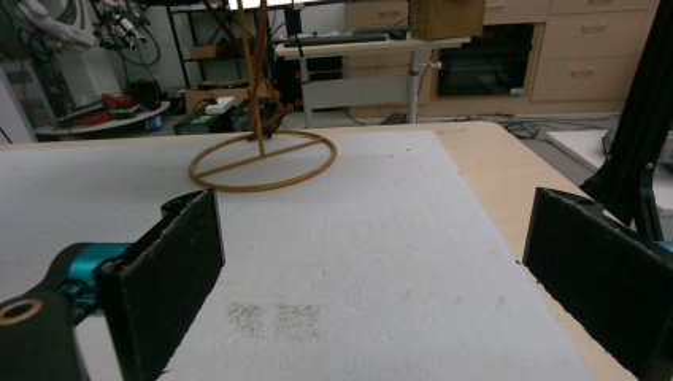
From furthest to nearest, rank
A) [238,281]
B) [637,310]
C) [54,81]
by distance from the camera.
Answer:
[54,81], [238,281], [637,310]

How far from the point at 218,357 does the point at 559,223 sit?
6.08 inches

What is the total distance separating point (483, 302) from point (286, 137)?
1.030 feet

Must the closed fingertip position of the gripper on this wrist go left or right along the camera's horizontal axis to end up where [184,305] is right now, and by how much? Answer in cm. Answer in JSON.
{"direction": "left", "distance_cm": 4.2}

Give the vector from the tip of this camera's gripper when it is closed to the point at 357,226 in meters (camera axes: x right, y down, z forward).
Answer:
(0.007, 0.020, 0.142)

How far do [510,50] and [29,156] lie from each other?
2.729 metres

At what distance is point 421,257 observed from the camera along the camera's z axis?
21.8 cm

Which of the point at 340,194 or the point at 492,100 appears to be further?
the point at 492,100

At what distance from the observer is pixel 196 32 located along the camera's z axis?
123.88 inches

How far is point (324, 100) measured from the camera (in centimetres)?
190.1

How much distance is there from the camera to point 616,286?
6.7 cm

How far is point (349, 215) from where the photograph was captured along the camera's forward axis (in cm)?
26.8

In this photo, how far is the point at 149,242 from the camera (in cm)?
6.6

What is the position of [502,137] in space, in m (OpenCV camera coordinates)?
(0.216, -0.068, 0.447)

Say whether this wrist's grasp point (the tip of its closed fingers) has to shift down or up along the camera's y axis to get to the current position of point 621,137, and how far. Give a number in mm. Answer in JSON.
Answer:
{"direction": "up", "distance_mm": 153}

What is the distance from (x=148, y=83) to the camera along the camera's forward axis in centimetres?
295.1

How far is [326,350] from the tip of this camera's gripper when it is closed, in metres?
0.088

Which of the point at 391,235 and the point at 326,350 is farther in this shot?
the point at 391,235

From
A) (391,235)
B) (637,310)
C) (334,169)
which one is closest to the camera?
(637,310)

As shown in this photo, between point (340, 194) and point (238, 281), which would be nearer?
point (238, 281)

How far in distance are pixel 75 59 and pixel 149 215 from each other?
2969 millimetres

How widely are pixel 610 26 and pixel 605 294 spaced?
9.731ft

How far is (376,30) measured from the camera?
1655 millimetres

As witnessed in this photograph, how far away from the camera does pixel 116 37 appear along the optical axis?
257.2cm

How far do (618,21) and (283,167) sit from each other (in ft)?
9.316

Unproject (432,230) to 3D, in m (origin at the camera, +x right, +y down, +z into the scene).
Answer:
(0.068, 0.029, 0.243)

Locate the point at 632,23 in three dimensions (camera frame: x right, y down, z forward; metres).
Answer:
(1.901, -1.071, 2.202)
